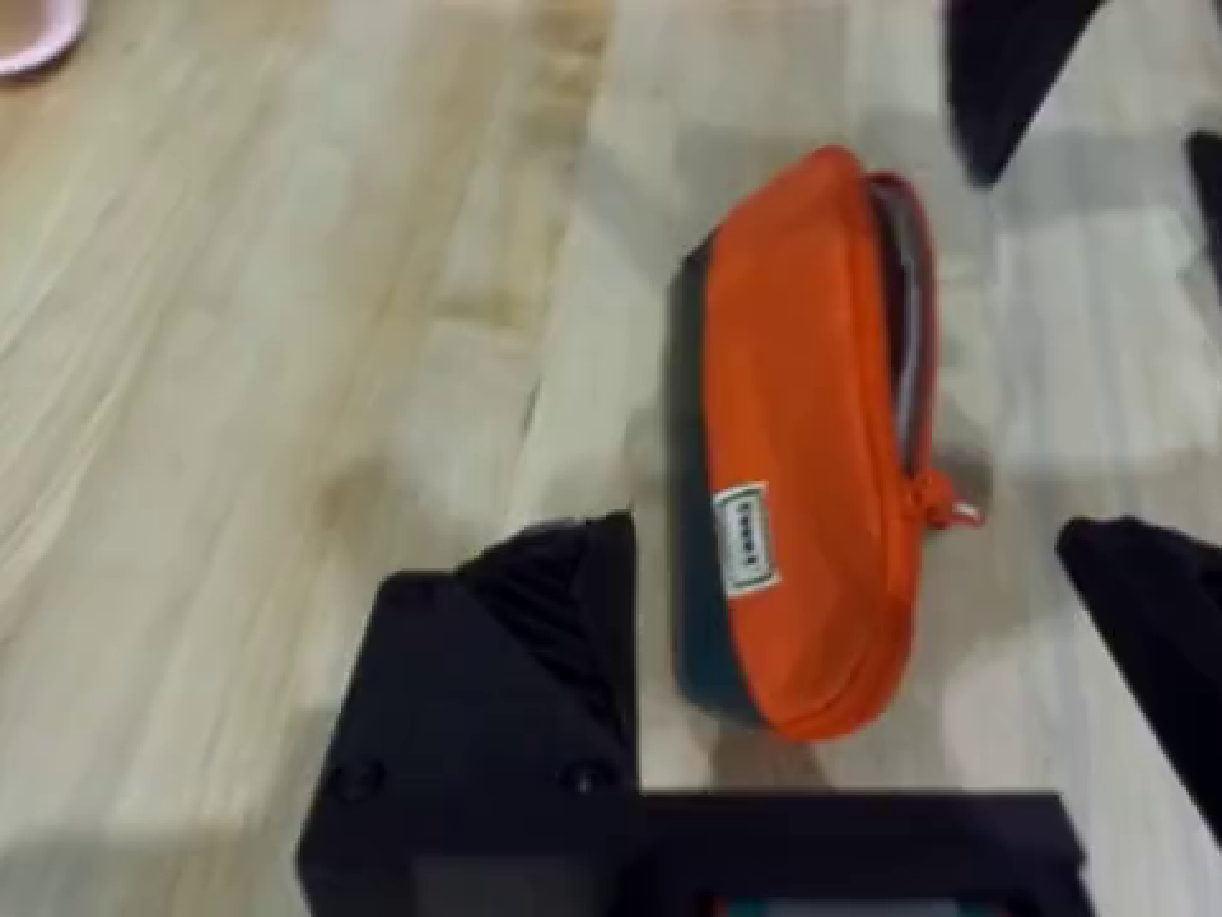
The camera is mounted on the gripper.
- length the bag near 813,492 please
Use centimetres. Leave out the unit.
= 21
